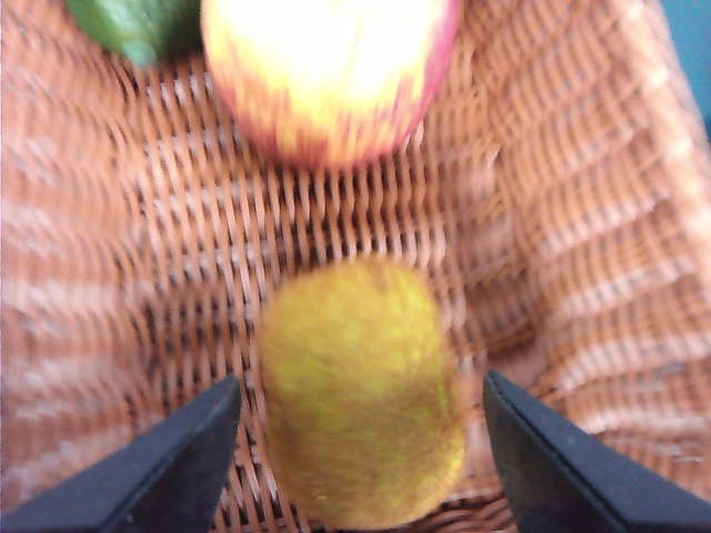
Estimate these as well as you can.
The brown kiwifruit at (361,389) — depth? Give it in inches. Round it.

Roughly 5 in.

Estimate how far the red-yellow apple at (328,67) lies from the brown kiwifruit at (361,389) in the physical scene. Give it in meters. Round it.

They're about 0.08 m apart.

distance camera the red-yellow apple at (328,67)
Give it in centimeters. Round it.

Looks like 12 cm.

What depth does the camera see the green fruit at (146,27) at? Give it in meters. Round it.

I'd say 0.15 m.

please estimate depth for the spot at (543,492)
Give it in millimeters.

That's 90 mm.

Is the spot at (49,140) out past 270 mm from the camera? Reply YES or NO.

NO.

